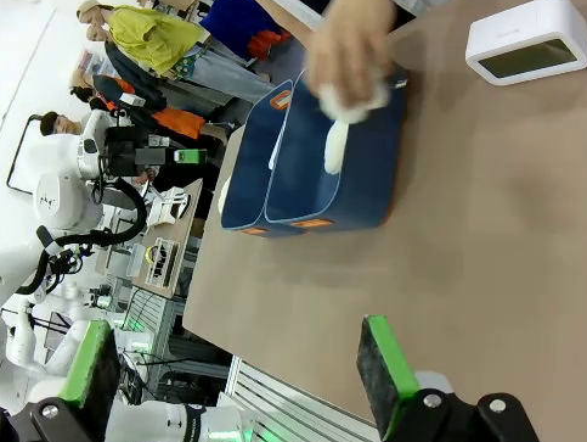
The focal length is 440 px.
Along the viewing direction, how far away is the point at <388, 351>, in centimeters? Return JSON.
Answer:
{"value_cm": 11.4}
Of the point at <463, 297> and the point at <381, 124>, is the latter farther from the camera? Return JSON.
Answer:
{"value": true}
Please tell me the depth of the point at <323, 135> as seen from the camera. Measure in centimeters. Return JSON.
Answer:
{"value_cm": 75.9}
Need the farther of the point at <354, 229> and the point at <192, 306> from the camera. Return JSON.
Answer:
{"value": "point at <192, 306>"}
